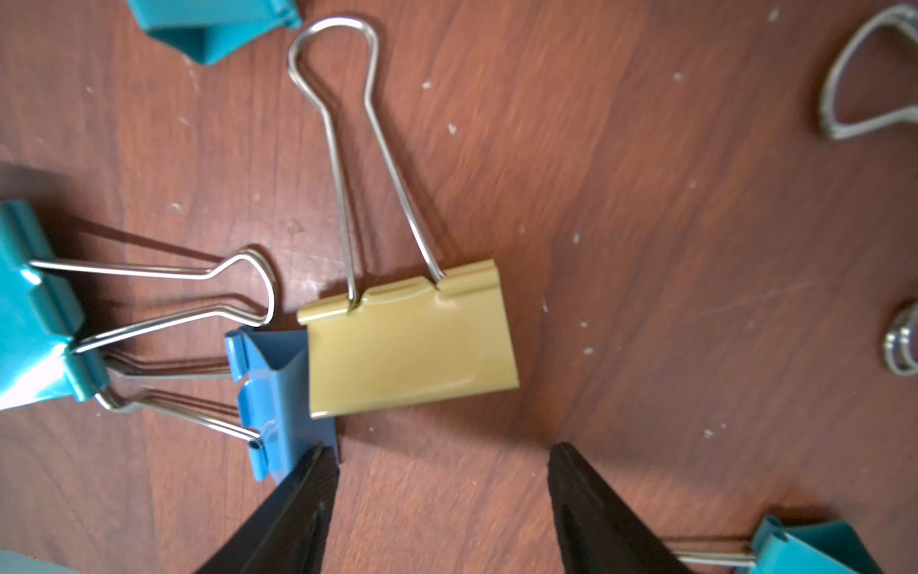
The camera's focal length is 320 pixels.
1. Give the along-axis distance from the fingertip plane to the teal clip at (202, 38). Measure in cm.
1.7 cm
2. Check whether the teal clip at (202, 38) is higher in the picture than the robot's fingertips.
yes
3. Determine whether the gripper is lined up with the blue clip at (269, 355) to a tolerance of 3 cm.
no
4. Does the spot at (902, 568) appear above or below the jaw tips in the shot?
below
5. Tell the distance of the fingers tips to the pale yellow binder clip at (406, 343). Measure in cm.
4.3 cm
